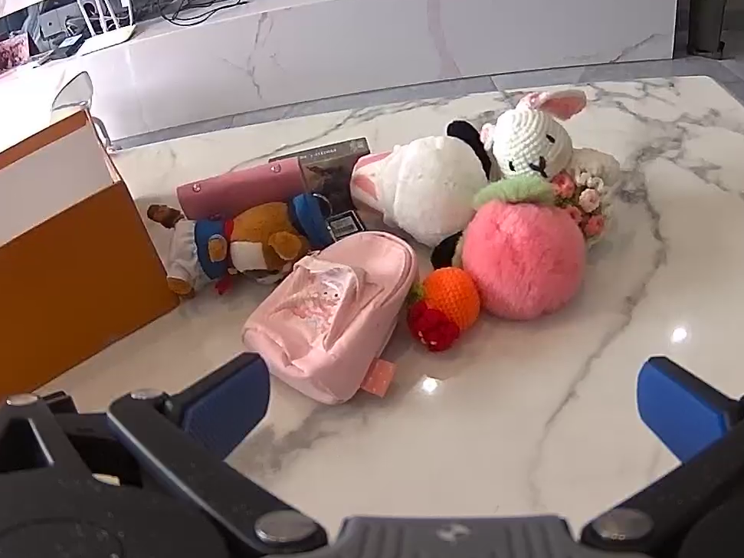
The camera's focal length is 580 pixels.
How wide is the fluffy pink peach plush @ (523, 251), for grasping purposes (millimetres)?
Edge to edge, the fluffy pink peach plush @ (523, 251) spans 82 millimetres.
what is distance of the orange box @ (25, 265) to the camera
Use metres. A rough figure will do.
The distance between the lens and the orange box @ (25, 265) is 0.31 metres.
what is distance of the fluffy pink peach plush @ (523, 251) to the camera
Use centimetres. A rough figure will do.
Seen from the camera, the fluffy pink peach plush @ (523, 251) lies at a depth of 36 centimetres.
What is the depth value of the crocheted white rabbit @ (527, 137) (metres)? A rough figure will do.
The crocheted white rabbit @ (527, 137) is at a depth of 0.40 metres.
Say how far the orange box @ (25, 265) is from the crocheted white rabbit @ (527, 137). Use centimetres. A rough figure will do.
The crocheted white rabbit @ (527, 137) lies at a distance from the orange box @ (25, 265) of about 37 centimetres.
